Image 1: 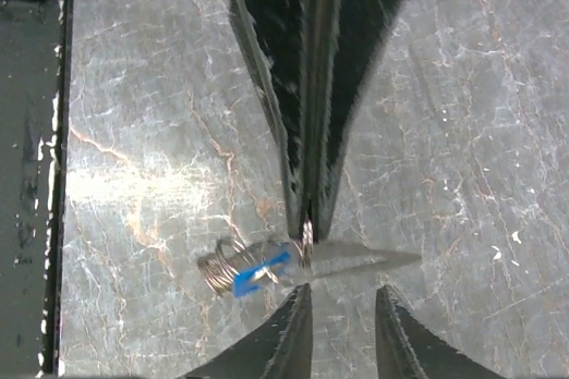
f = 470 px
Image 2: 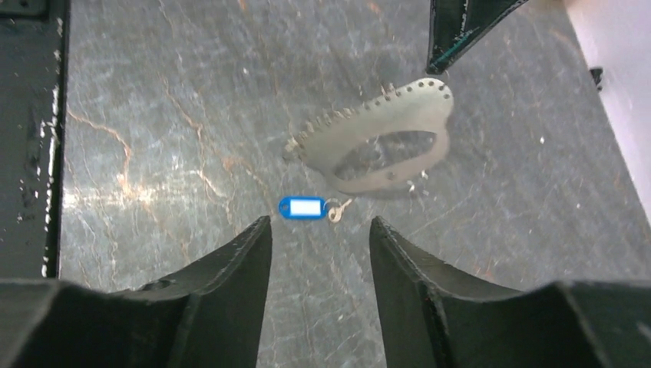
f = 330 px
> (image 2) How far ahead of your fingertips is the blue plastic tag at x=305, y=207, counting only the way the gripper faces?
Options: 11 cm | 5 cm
11 cm
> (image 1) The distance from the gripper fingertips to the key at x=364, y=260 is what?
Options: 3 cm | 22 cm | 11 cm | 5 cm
22 cm
